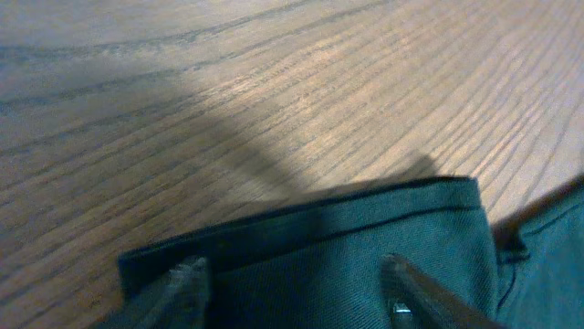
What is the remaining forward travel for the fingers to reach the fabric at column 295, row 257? Roughly 15 mm ahead of the tips.
